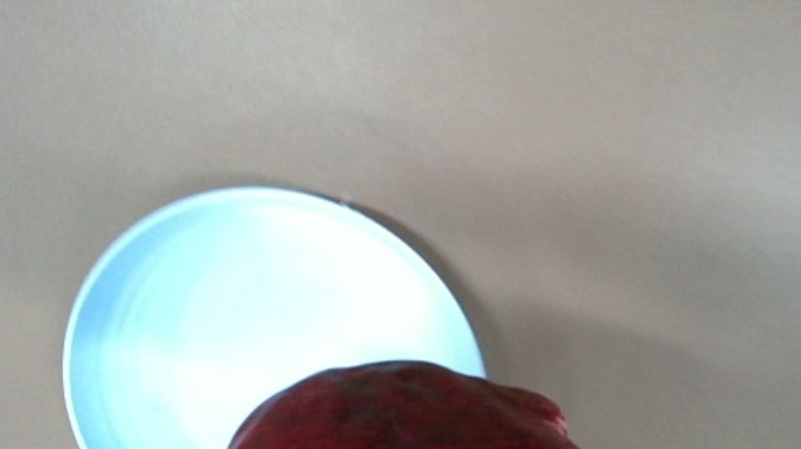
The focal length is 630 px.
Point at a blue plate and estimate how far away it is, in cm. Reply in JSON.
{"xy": [242, 292], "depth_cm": 29.6}
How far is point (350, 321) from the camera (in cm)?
29.7
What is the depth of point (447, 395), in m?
0.13
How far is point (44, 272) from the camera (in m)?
0.30
